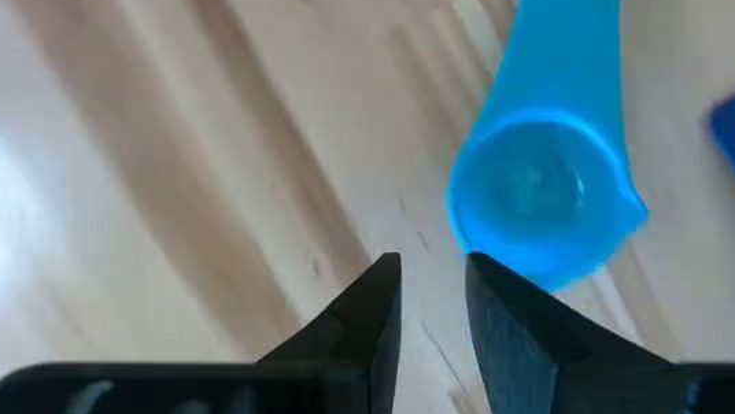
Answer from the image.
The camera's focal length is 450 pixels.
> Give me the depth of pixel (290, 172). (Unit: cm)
Depth: 19.5 cm.
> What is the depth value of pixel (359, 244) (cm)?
Roughly 19.7 cm from the viewpoint.
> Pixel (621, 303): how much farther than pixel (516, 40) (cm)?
About 2.6 cm.
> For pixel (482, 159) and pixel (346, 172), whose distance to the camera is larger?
That would be pixel (346, 172).
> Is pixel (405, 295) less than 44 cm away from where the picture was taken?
Yes
